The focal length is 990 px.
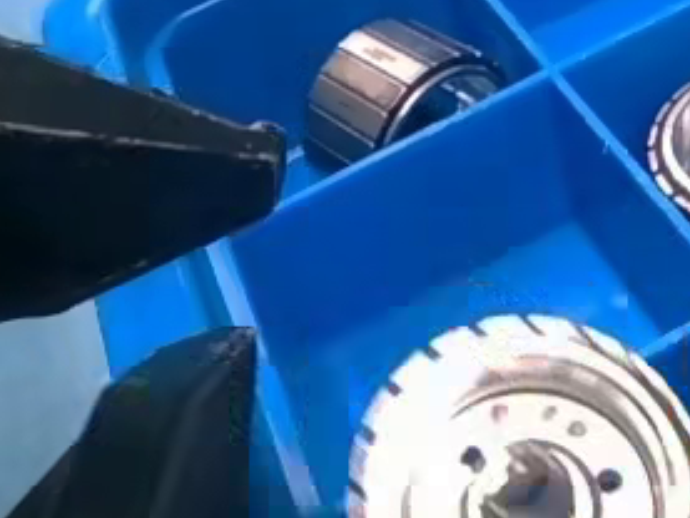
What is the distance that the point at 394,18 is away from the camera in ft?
0.61

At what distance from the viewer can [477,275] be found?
180 mm

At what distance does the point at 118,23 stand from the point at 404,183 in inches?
2.26

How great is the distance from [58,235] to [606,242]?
0.375 ft

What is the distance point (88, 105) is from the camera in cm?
7.2

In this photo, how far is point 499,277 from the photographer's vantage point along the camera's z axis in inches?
7.03

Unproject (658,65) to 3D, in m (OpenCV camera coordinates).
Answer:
(0.053, -0.033, 0.163)

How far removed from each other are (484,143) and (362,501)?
0.07m

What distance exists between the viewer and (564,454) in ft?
0.37

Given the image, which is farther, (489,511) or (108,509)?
(489,511)

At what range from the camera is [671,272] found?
14.8 cm

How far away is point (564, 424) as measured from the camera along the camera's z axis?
0.373ft

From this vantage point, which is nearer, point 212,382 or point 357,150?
point 212,382

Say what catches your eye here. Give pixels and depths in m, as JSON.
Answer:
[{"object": "roller", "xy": [536, 506], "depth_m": 0.109}]

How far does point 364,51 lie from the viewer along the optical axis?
0.578ft

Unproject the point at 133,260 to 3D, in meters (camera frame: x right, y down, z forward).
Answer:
(-0.018, 0.000, 0.084)

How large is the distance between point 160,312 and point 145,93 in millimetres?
61

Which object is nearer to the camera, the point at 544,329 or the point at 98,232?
the point at 98,232
